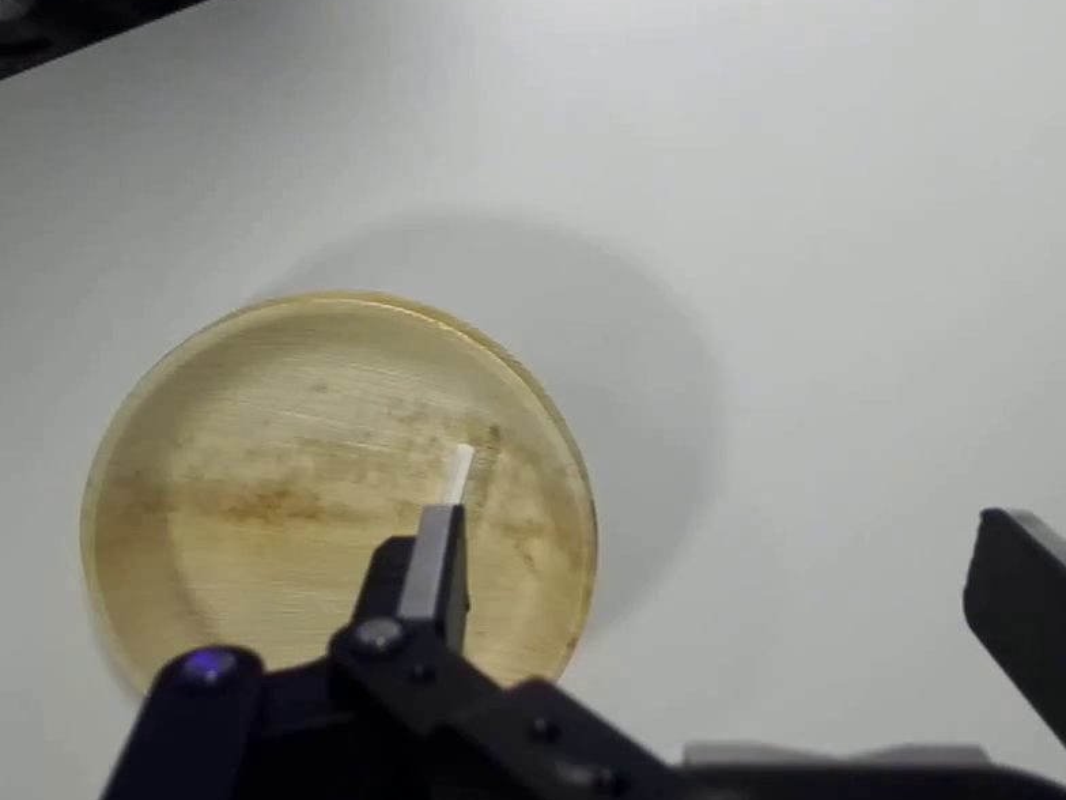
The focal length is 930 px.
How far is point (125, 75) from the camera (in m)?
0.44
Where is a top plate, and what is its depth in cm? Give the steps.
Pixel: (280, 438)
Edge pixels: (86, 494), (588, 485)
Apparent span = √((588 - 86)² + (494 - 485)²) = 502 px
True span ≈ 23.8 cm
Distance = focal length × true span / apparent span = 930 × 23.8 / 502 = 44.1 cm
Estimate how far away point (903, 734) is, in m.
0.56
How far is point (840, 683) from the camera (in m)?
0.55
